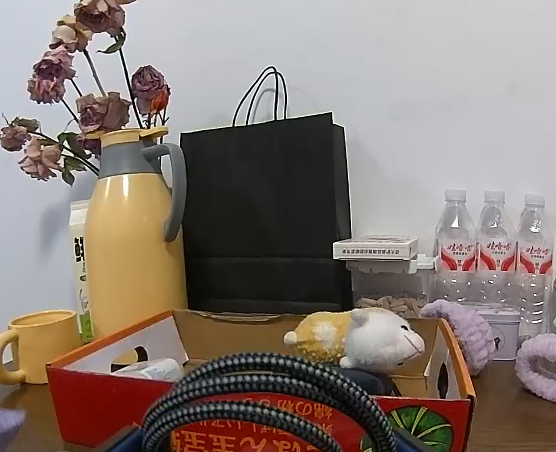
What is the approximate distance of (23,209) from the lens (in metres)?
0.947

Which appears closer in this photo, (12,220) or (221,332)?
(221,332)

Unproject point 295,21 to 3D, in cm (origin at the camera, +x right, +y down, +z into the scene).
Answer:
(3.3, -37.3, 72.9)

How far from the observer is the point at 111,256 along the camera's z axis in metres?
0.532

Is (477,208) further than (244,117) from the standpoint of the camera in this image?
No

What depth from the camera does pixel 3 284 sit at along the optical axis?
0.983 m

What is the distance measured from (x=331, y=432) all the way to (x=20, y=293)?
99.2cm

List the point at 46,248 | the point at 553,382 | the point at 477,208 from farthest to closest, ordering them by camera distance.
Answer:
1. the point at 46,248
2. the point at 477,208
3. the point at 553,382

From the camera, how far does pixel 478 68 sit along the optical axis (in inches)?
25.04

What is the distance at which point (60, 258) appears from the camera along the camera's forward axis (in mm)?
909

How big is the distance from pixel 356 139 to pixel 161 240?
352mm

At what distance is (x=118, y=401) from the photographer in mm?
293

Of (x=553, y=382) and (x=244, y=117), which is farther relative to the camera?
(x=244, y=117)

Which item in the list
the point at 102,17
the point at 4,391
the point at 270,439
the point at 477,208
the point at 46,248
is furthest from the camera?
the point at 46,248

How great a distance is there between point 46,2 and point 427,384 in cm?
118.5

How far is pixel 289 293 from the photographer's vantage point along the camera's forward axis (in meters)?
0.621

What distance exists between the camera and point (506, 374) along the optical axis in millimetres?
453

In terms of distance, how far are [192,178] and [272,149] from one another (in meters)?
0.141

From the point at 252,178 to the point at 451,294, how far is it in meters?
0.338

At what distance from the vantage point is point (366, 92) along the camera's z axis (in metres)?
0.696

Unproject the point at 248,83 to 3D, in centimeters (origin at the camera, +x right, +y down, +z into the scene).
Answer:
(-5.1, -25.9, 75.9)

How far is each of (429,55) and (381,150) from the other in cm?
18.8

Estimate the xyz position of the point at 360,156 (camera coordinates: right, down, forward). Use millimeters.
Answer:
(132, -116, 702)
